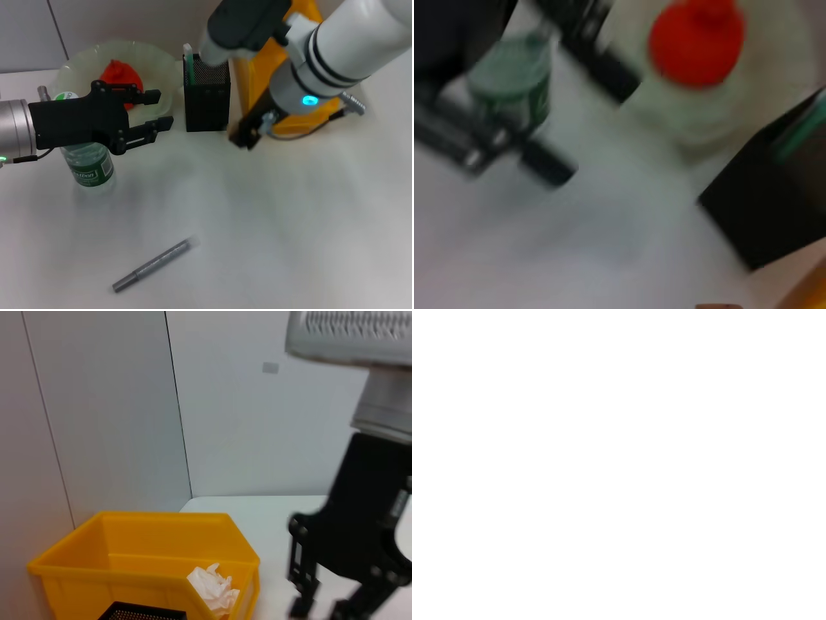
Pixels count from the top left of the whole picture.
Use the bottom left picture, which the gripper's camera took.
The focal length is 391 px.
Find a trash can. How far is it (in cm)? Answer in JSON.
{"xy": [128, 546], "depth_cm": 52.7}
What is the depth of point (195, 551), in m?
0.497
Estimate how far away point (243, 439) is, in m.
0.829
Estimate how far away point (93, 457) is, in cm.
53.5
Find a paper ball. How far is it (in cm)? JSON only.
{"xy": [211, 586], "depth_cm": 45.2}
